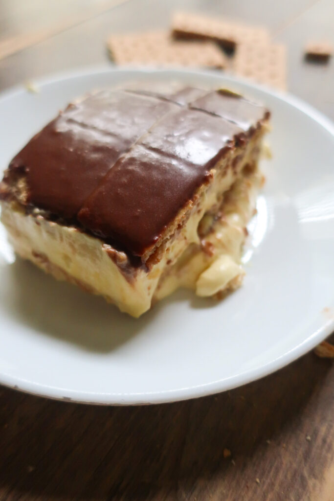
Along its longest axis, the broken graham cracker at (x=163, y=51) measures 6.3cm.
The range from the camera to the broken graham cracker at (x=163, y=51) is 30.1cm.
